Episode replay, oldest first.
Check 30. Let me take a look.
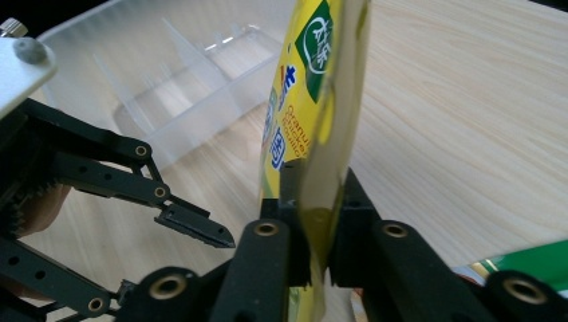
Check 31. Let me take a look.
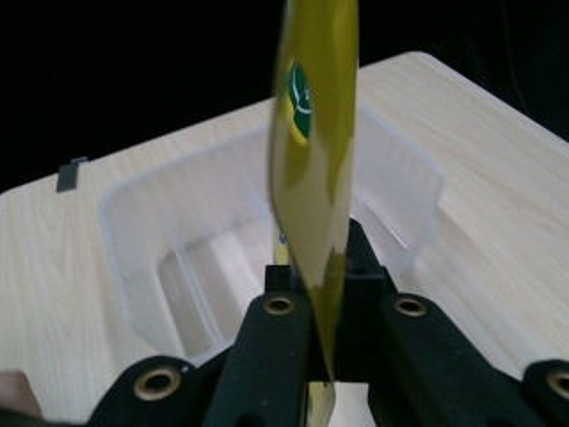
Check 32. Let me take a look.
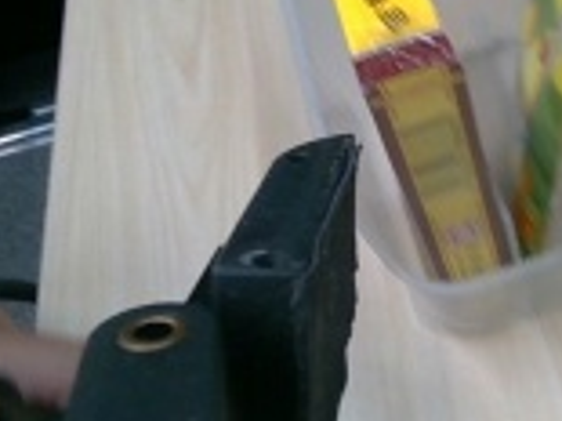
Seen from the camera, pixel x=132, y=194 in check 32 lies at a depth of 0.35 m.
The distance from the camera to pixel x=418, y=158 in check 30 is 0.24 m.
